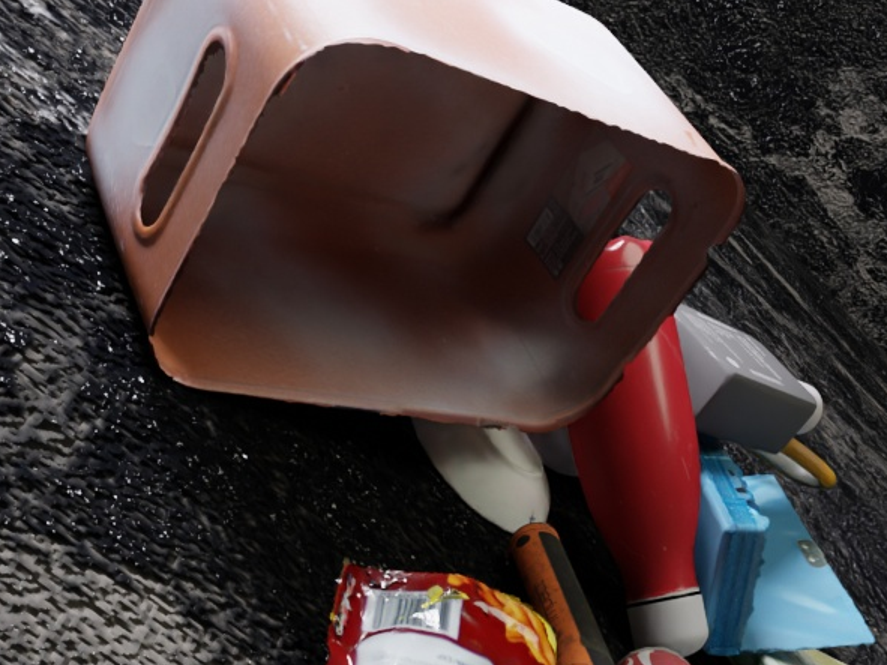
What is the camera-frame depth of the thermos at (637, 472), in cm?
78.9
